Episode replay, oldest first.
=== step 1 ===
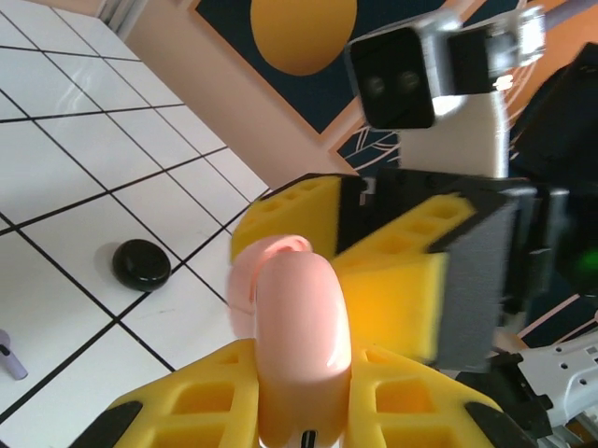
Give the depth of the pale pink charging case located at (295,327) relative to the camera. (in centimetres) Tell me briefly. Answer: Maybe 7.2 cm.
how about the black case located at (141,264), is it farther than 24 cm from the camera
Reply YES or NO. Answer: YES
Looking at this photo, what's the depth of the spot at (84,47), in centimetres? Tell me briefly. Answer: 50.8 cm.
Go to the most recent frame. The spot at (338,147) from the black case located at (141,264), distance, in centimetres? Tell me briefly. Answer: Best guess: 44.5 cm.
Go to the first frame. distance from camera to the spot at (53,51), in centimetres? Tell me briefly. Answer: The depth is 45.3 cm.
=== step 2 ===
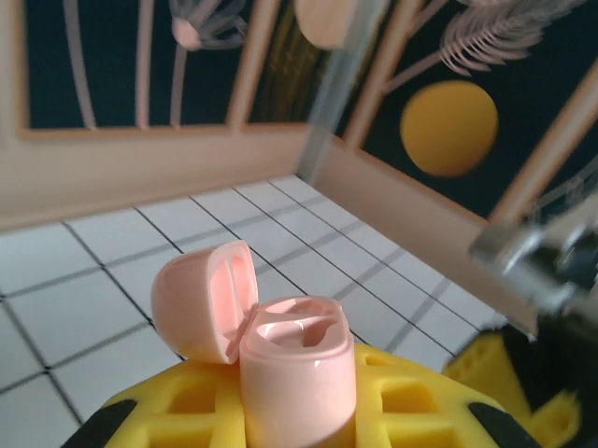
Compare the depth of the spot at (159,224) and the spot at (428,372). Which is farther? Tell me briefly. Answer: It would be the spot at (159,224).
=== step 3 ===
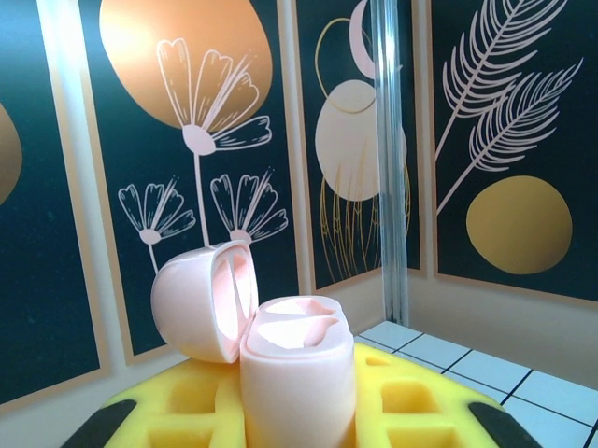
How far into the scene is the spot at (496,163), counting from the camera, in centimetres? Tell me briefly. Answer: Looks like 67.1 cm.
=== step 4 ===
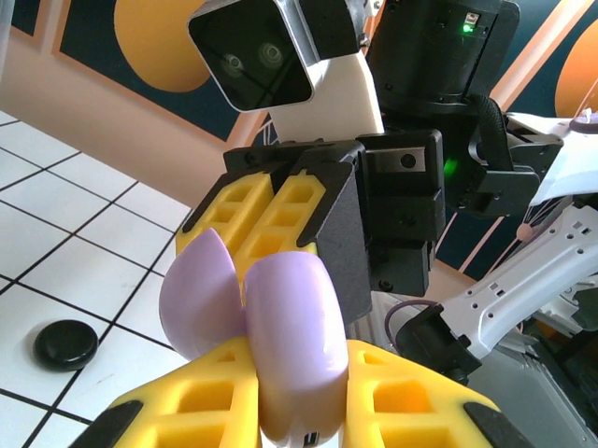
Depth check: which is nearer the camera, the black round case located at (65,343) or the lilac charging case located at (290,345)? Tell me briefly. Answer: The lilac charging case.
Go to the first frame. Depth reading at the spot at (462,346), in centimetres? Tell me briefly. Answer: 11.3 cm or so.
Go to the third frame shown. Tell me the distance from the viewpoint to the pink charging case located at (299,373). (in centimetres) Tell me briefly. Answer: 5.9 cm.
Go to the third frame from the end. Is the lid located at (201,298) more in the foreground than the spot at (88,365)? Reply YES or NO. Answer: YES
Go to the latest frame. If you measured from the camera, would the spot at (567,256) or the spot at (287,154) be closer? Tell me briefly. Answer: The spot at (287,154), I think.
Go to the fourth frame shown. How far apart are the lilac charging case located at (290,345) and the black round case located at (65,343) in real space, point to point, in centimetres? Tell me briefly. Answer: Roughly 32.6 cm.
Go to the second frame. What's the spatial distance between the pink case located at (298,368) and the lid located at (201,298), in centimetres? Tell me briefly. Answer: It's about 2.0 cm.
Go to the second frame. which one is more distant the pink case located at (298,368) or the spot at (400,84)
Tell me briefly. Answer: The spot at (400,84) sits farther back.
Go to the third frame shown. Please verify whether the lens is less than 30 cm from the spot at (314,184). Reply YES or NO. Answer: NO
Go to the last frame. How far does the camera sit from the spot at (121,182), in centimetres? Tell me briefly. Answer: Estimated at 58.9 cm.
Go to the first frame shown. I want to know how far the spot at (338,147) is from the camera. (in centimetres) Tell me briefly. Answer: 66.1 cm, roughly.
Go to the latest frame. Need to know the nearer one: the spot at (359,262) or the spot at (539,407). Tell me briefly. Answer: The spot at (359,262) is in front.
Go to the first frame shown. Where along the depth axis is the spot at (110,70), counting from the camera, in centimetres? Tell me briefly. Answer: Its depth is about 52.0 cm.
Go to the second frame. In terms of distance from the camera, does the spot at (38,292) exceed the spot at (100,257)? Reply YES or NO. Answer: NO
